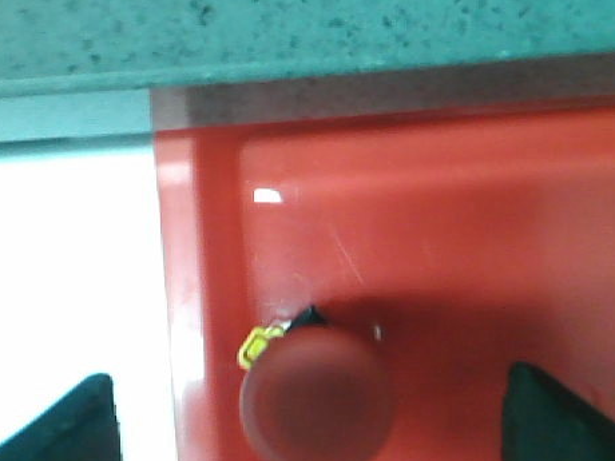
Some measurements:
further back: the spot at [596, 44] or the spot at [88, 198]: the spot at [88, 198]
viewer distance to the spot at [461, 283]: 238 mm
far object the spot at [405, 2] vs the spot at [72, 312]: the spot at [72, 312]
